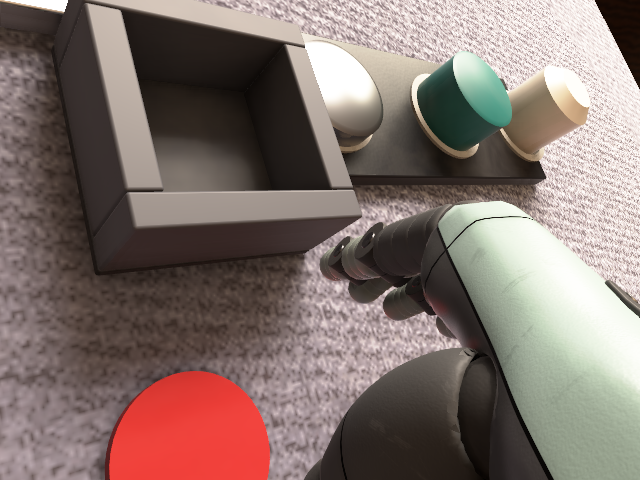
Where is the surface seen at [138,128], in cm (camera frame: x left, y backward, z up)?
(9.1, -26.9, 5.6)

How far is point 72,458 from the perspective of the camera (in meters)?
0.258

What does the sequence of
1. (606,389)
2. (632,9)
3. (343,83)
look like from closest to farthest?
(606,389) → (343,83) → (632,9)

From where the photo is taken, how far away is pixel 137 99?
27.5 cm

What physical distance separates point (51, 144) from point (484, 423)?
0.300 meters

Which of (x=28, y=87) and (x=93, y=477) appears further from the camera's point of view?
(x=28, y=87)

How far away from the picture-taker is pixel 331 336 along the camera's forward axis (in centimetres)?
37.8

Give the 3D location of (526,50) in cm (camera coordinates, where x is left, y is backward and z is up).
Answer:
(-30.8, -79.6, 28.2)

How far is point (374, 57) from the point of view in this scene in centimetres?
51.3

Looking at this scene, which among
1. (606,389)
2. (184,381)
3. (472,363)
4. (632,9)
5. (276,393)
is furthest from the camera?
(632,9)

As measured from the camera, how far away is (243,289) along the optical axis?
13.79 inches

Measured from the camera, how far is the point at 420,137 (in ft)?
1.666

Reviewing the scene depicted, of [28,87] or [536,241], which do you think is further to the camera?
[28,87]

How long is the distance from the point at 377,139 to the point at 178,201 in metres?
0.244

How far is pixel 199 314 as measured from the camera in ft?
1.067

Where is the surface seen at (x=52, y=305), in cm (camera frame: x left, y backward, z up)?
(13.9, -27.9, -3.4)

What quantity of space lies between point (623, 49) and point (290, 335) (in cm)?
258.6

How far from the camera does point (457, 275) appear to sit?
4.60 inches

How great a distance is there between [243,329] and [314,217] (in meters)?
0.086

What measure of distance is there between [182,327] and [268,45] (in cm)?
19.4

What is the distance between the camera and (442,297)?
0.120 metres

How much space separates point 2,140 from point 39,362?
0.125m

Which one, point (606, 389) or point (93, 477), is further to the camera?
point (93, 477)
